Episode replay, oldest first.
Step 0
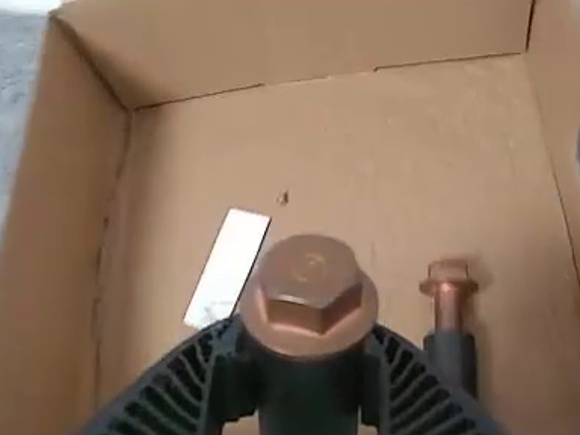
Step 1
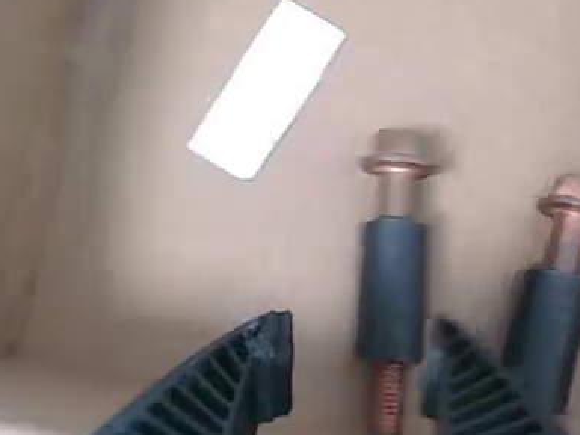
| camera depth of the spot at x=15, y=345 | 0.183 m |
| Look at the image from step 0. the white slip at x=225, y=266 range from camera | 0.274 m |
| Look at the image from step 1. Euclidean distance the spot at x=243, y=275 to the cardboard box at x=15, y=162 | 0.064 m |
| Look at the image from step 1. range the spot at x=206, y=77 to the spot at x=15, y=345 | 0.087 m |
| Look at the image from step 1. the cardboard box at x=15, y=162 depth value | 0.177 m |
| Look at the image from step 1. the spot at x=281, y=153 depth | 0.188 m |
